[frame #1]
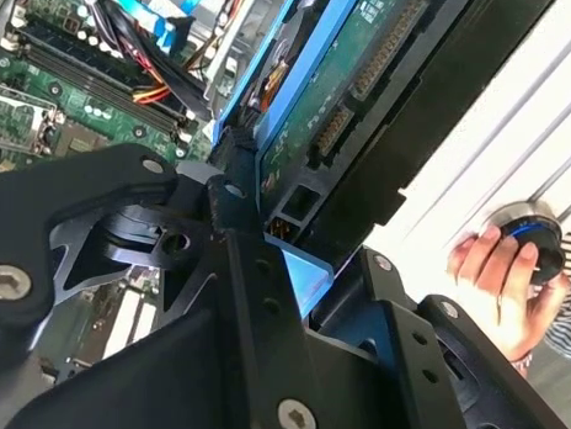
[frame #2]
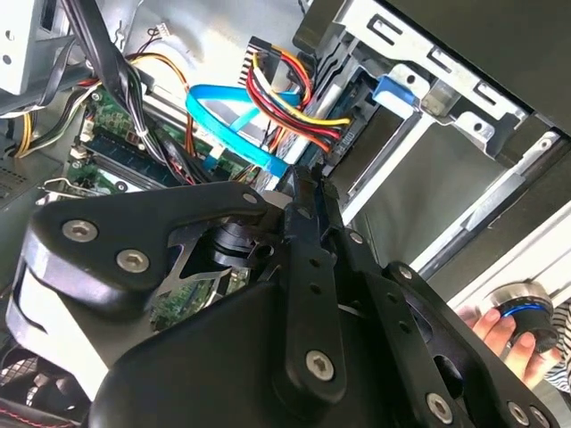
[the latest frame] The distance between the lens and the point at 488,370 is 8.6 cm.
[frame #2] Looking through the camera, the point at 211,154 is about 26.5 cm away.
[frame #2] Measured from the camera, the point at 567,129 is 12.9 cm away.
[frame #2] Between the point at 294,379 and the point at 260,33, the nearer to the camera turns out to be the point at 294,379.
